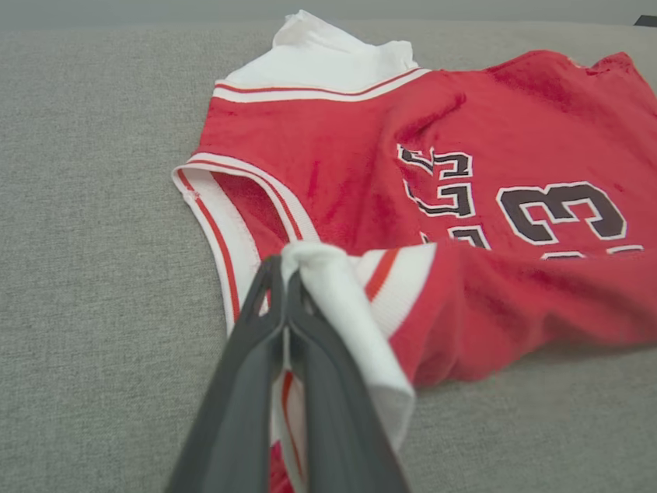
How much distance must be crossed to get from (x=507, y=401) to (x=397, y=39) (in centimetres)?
32.2

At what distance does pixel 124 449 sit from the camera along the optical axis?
0.142 meters

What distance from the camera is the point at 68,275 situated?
0.171 meters

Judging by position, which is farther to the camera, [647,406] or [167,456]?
[647,406]

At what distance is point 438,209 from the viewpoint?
0.235 meters

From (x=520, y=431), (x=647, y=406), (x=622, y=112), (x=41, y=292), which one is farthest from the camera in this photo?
(x=622, y=112)

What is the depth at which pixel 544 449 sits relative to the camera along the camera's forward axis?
0.601 ft

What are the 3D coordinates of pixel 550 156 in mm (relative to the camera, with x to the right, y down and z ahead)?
(153, -63, 283)

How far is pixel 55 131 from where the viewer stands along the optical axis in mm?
220

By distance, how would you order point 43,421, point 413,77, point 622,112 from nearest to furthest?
point 43,421
point 413,77
point 622,112

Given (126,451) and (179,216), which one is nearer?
(126,451)

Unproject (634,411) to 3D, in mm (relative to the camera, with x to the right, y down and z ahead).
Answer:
(149, 81, 202)

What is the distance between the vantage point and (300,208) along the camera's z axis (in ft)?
0.686

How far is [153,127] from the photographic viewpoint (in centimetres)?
23.5

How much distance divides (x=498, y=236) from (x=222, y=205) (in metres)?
0.160

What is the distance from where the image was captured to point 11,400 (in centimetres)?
14.0

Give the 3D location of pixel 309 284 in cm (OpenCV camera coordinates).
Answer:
(-0.4, 0.8, 8.5)

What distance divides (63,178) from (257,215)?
0.390 feet

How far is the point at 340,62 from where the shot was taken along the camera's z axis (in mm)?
299

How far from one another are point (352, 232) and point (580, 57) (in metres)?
0.348

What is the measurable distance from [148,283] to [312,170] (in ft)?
0.374

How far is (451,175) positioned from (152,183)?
18.6 cm

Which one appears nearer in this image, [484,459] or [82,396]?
[82,396]
